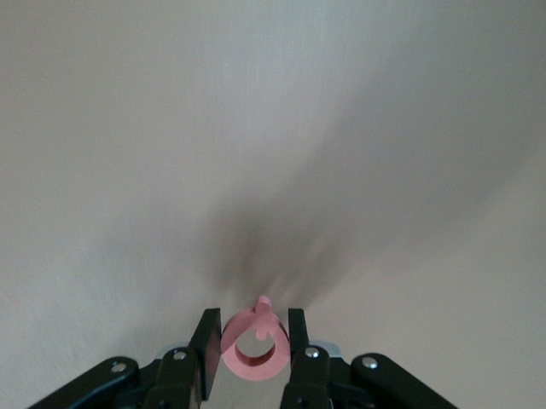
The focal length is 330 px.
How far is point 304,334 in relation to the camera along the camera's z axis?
133 mm

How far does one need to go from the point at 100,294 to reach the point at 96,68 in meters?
0.118

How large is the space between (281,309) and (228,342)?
0.046 metres

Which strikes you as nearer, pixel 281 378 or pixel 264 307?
pixel 264 307

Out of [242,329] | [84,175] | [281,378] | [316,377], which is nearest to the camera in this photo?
[316,377]

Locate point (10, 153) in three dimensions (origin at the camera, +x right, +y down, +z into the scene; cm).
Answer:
(-13.4, -2.6, 16.6)

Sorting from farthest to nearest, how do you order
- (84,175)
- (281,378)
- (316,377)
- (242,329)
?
(281,378), (84,175), (242,329), (316,377)

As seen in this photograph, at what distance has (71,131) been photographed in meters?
0.166

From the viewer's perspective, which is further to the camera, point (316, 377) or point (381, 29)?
point (381, 29)

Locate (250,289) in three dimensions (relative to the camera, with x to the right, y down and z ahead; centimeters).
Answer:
(-1.4, 4.6, 18.3)

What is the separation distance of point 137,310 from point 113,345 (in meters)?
0.025

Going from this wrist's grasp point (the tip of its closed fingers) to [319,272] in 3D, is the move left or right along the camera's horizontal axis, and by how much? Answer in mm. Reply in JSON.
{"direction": "right", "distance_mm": 36}

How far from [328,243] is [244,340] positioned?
2.83 inches

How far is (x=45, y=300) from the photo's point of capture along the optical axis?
177mm

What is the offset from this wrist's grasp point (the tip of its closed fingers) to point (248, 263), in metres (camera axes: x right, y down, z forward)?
(-0.004, -0.028, 0.018)

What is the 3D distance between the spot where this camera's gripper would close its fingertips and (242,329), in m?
0.018

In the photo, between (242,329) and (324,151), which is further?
(324,151)

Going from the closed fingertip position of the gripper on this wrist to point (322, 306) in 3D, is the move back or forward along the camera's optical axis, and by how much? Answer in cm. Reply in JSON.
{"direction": "forward", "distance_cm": 2.4}

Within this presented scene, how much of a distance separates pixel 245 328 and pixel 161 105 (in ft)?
0.383

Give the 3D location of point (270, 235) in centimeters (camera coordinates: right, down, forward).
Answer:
(-0.2, 1.6, 18.0)

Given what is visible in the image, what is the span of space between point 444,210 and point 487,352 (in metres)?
0.094

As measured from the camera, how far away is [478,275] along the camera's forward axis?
0.191 metres

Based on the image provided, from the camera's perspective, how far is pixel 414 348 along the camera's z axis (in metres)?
0.195

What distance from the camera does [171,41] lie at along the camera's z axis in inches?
6.45

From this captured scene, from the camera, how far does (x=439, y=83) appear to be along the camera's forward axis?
0.175m

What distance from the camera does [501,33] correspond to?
17.4 centimetres

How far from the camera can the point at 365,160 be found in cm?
17.8
